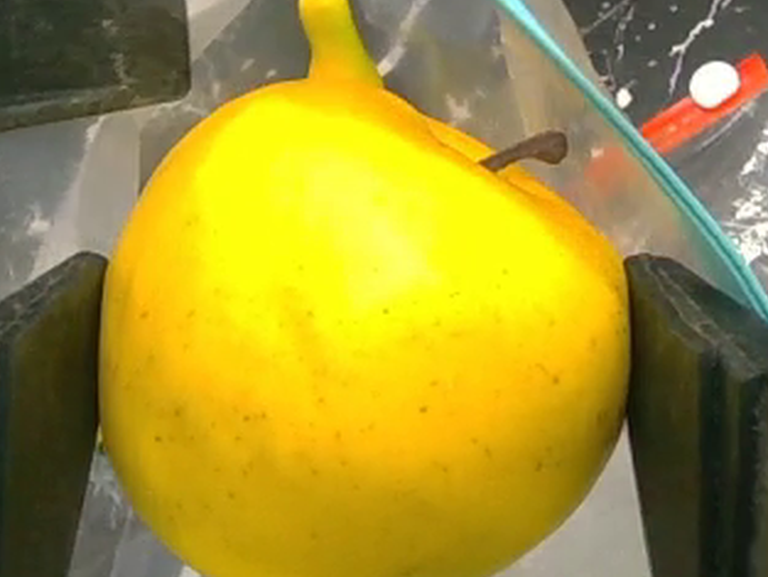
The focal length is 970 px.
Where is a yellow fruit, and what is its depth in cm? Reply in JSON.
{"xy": [364, 335], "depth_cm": 11.2}
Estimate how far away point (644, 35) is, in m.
0.363
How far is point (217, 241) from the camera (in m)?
0.117
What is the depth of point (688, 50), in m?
0.357
